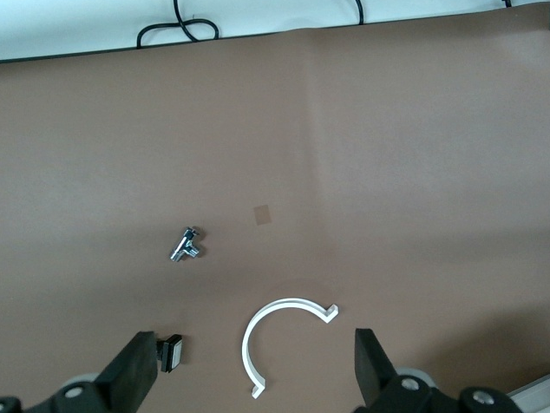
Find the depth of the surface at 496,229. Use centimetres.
Roughly 54.0 cm from the viewpoint.
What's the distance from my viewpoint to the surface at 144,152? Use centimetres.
54.5 cm from the camera.
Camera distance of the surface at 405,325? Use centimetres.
It's 55.0 cm away.
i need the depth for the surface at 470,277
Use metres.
About 0.545 m.
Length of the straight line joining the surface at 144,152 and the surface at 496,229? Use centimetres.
Best guess: 58.7 cm.
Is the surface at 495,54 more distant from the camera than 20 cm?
Yep.
